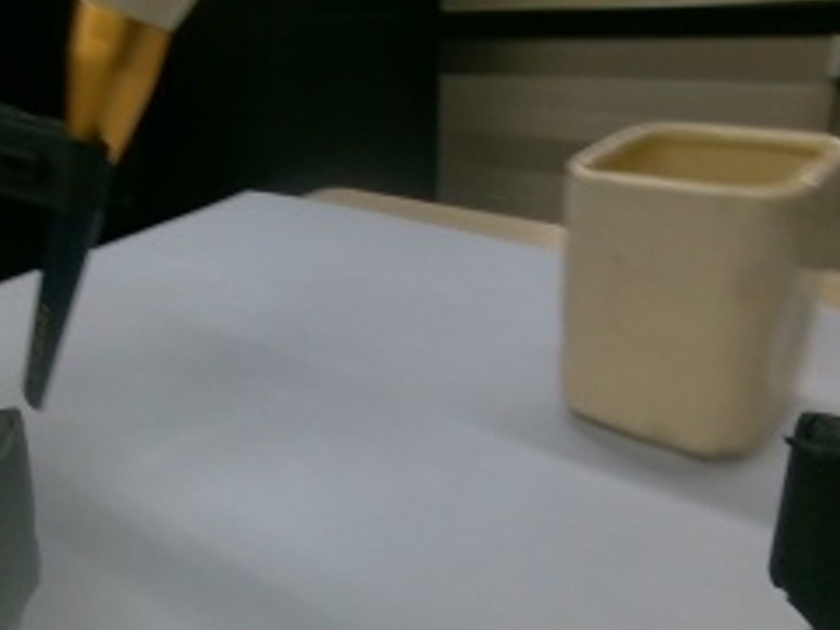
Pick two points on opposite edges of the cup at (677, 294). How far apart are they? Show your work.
Actual span: about 12.9 cm
Opposite edges: (644, 435), (718, 126)
Span in pixels = sqrt((718 - 644)^2 + (435 - 126)^2) = 318 px
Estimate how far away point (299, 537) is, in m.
0.284
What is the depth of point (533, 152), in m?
1.675
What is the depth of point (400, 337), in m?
0.417
